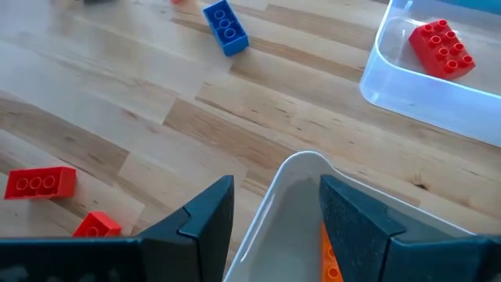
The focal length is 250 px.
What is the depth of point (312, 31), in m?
0.316
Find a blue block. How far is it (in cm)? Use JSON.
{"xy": [227, 28], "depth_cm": 30.8}
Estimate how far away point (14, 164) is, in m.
0.310
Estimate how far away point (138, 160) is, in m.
0.296
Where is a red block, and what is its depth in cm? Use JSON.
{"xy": [446, 59], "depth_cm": 26.3}
